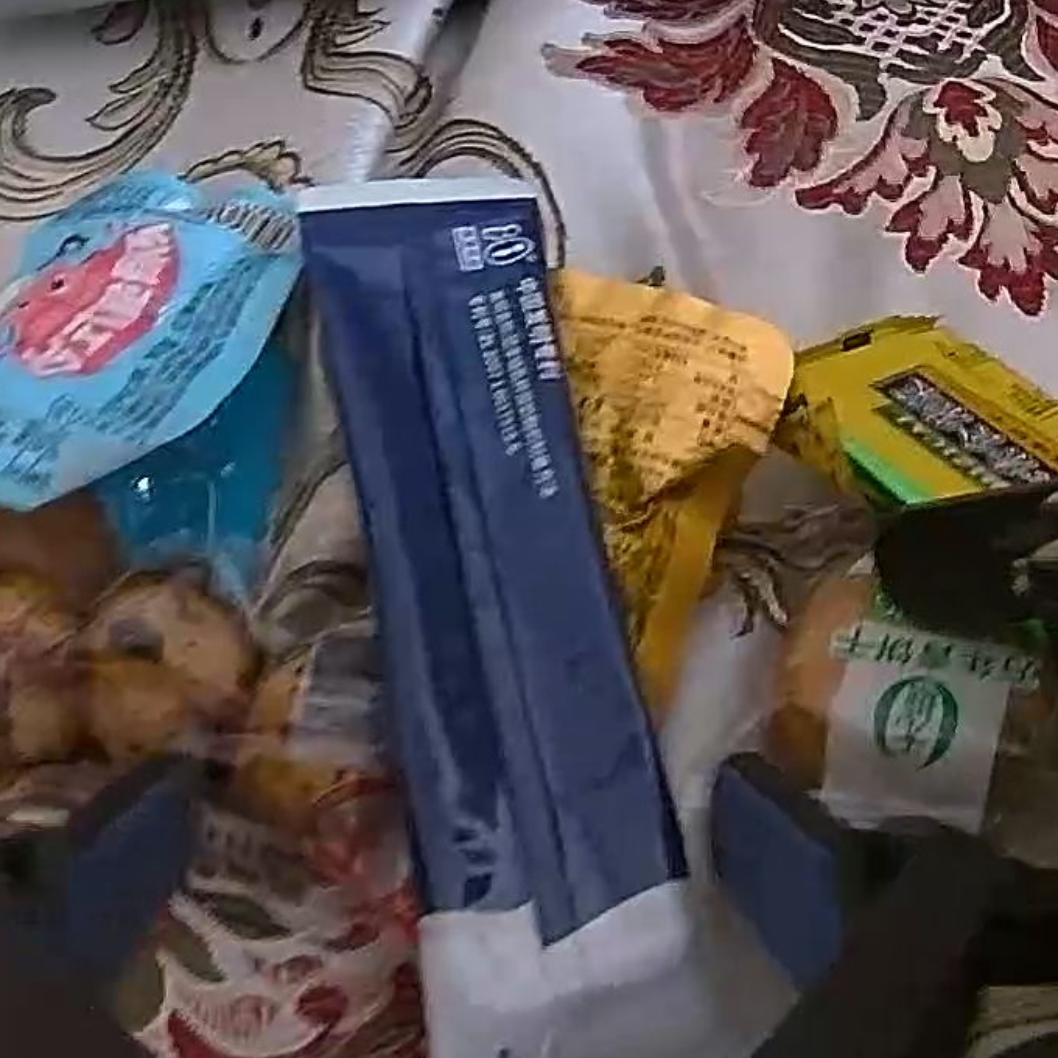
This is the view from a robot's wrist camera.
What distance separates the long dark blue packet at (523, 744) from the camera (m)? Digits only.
0.152

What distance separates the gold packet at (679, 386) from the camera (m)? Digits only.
0.190

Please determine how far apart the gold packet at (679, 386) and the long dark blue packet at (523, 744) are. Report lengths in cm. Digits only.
7.0

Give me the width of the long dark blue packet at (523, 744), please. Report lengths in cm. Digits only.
3.3

